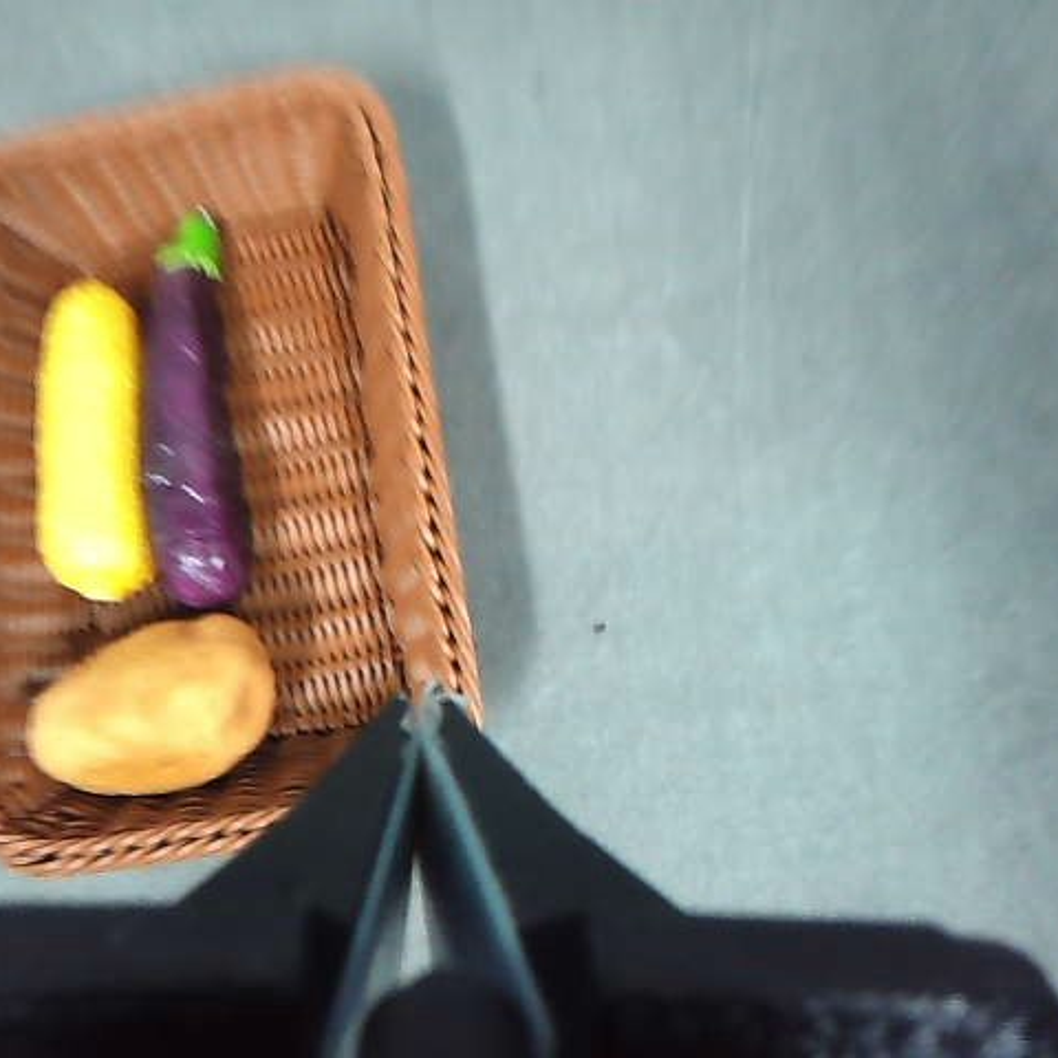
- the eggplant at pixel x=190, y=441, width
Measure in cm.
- Somewhere near 3.2 centimeters.
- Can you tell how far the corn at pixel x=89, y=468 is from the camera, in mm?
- The corn at pixel x=89, y=468 sits about 379 millimeters away.
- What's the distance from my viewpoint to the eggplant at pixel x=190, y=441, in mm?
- Its depth is about 377 millimeters.
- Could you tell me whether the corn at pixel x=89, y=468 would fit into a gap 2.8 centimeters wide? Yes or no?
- no
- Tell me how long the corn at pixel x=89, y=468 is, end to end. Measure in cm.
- Best guess, 13.2 centimeters.
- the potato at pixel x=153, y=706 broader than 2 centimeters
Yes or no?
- yes
